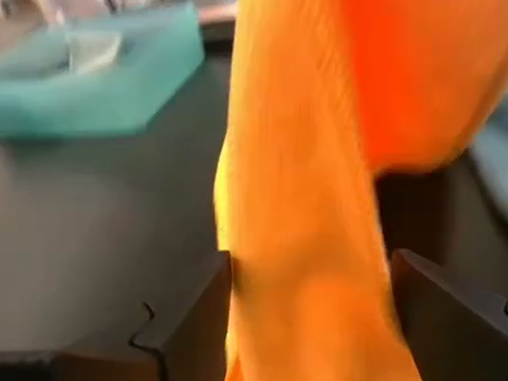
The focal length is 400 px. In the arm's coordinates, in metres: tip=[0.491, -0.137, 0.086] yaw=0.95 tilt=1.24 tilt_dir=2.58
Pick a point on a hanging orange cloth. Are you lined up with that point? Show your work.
Hanging orange cloth: pixel (310, 222)
Going straight down, the gripper lands at: (313, 269)
Gap right in the image ≈ 0.001 m
Gap up in the image ≈ 0.003 m
Image right, in the arm's axes = (cos(yaw), sin(yaw)) = (cos(0.95), sin(0.95)) = (0.582, 0.813)
Image up, in the arm's axes = (-sin(yaw), cos(yaw)) = (-0.813, 0.582)
Move = gap right · image right + gap up · image up = 0.001 · (0.582, 0.813) + 0.003 · (-0.813, 0.582) = (-0.002, 0.003) m
Target = tip + move = (0.491, -0.137) + (-0.002, 0.003) = (0.489, -0.134) m
Length of the move = √((-0.002)² + 0.003²) = 0.004 m
Lined up (within 0.02 m)? 0.004 < 0.02, so yes
